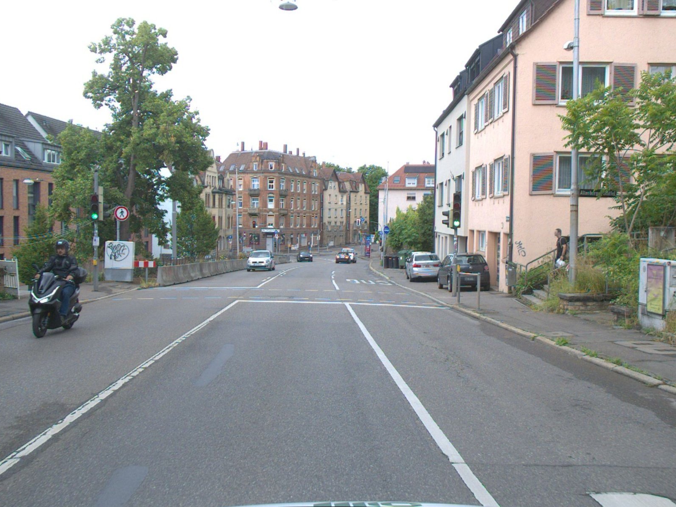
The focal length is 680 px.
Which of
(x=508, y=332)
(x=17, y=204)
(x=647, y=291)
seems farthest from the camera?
(x=17, y=204)

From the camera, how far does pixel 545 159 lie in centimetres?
2360

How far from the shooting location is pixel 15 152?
54.4 m

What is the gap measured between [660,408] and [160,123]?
33155 mm

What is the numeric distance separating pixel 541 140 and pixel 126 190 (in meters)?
22.3

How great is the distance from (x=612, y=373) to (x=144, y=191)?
103 ft

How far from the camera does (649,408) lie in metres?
7.35

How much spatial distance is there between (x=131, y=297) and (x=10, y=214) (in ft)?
116

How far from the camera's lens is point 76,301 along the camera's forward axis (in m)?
13.1

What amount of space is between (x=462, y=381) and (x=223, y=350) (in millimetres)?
4078

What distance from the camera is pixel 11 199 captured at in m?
53.0

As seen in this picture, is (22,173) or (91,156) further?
(22,173)

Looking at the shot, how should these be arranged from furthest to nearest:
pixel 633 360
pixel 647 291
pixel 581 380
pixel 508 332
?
pixel 508 332 → pixel 647 291 → pixel 633 360 → pixel 581 380

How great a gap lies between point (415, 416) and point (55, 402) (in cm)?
370

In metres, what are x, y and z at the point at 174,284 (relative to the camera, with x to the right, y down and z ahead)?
(-7.24, 1.32, 30.14)

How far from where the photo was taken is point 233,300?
21083 mm

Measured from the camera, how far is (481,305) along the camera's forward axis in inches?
761

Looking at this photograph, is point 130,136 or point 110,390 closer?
point 110,390

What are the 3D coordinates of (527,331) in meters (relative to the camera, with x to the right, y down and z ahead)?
(3.89, 1.53, 14.02)

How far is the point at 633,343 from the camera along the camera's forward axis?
11968mm

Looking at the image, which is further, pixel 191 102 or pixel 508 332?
pixel 191 102

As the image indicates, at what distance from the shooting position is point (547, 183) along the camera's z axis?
23.6 m

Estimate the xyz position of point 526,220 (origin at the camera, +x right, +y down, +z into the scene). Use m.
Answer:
(6.56, -1.10, 23.77)
